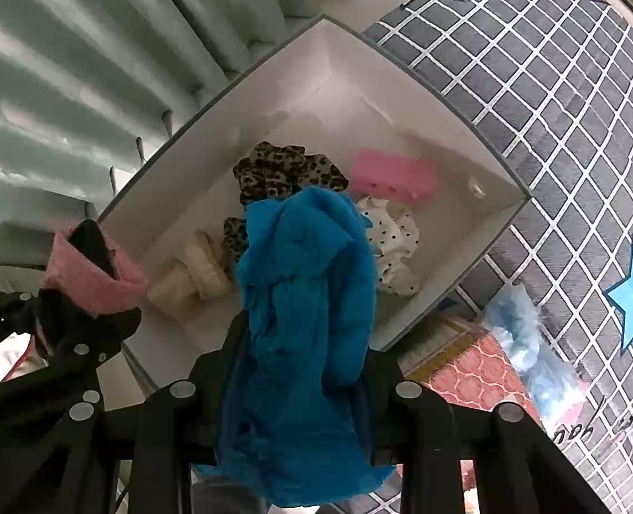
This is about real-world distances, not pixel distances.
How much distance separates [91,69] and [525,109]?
2.525 feet

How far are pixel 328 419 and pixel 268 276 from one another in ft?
0.151

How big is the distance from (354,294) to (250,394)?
1.84 inches

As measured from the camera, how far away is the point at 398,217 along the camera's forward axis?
269 millimetres

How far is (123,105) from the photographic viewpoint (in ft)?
2.217

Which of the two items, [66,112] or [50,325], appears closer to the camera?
[50,325]

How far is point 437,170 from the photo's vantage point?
0.278 meters

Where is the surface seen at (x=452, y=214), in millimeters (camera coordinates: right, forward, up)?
(118, 277, 35)

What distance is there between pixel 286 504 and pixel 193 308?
0.203 meters

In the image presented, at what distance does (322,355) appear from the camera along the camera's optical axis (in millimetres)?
87

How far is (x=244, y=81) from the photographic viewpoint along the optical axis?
214mm

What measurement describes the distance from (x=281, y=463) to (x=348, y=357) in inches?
1.77

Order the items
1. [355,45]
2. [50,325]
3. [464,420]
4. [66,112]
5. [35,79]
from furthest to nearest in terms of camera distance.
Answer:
[66,112], [35,79], [355,45], [50,325], [464,420]

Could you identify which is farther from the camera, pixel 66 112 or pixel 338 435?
pixel 66 112

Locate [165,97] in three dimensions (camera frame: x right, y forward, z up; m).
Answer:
(-0.393, 0.758, 0.415)

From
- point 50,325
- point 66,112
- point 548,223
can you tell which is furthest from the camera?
point 66,112

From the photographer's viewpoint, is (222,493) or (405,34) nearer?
(405,34)

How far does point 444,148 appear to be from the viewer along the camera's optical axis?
0.244 meters

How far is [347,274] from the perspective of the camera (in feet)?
0.282

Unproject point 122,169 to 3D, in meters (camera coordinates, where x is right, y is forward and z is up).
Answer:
(-0.569, 0.861, 0.253)

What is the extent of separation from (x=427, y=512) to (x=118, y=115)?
89.7 cm

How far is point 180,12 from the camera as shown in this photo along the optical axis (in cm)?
55.9

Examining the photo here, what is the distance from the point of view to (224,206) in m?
0.300
